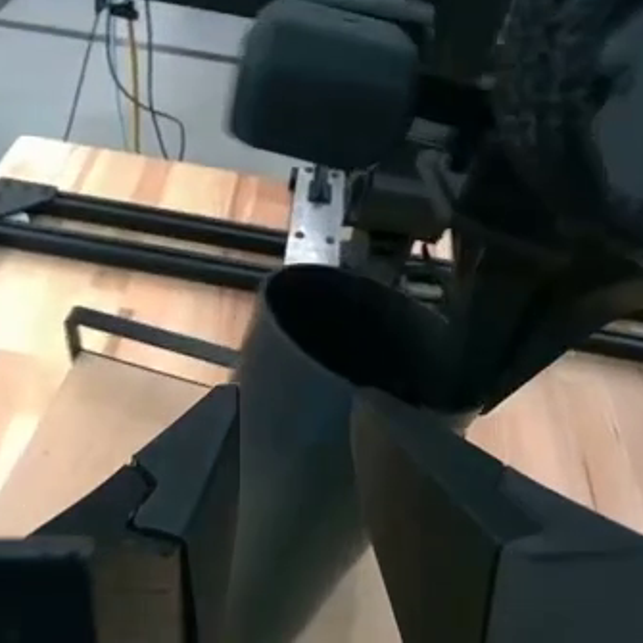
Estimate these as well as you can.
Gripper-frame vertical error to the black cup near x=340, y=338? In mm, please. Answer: The gripper's vertical error to the black cup near x=340, y=338, expressed in its own frame, is 29mm down.
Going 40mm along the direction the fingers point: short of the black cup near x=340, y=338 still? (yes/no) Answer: yes
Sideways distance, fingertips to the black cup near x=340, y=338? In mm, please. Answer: For the black cup near x=340, y=338: 23mm to the right.
